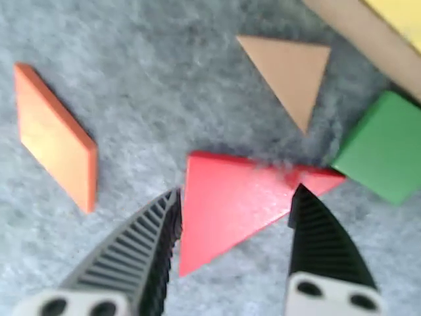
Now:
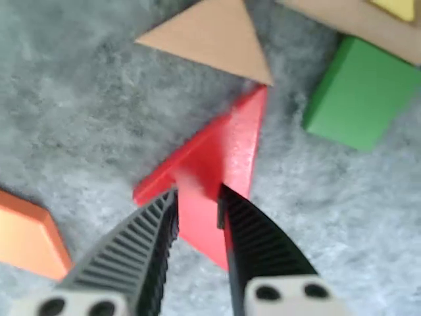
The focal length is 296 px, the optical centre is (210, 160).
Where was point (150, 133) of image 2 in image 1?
[198, 111]
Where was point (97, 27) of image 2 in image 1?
[190, 13]
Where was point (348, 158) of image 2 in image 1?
[370, 206]
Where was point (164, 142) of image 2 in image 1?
[207, 124]
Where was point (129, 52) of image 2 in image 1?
[207, 39]
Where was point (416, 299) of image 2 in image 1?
out of view
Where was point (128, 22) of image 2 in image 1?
[215, 16]
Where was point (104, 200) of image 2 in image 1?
[140, 157]
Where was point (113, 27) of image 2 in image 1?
[202, 17]
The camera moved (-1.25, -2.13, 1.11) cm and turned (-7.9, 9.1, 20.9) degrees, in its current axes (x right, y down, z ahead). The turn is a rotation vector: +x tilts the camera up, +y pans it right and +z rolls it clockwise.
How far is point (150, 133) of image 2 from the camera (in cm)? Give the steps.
In image 1: (198, 111)
Lens distortion: small
Corrected for the turn = (198, 111) rotated by (7.9, -9.1, -20.9) degrees = (125, 84)
Disparity in y = 84 - 133 = -49 px
Pixels from centre = 84 - 160 = -76 px
Depth = (focal length * move down - pixels from centre * move ahead) / disparity = (296 * (-2.13) - (-76) * 1.11) / (-49) = (-630.48 - (-84.36)) / (-49) = -546.12 / (-49) = 11.1 cm
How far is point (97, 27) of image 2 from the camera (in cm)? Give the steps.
In image 1: (190, 13)
Lens distortion: small
Corrected for the turn = (190, 13) rotated by (7.9, -9.1, -20.9) degrees = (73, -20)
Disparity in y = -20 - 27 = -47 px
Pixels from centre = -20 - 160 = -180 px
Depth = (focal length * move down - pixels from centre * move ahead) / disparity = (296 * (-2.13) - (-180) * 1.11) / (-47) = (-630.48 - (-199.8)) / (-47) = -430.68 / (-47) = 9.2 cm
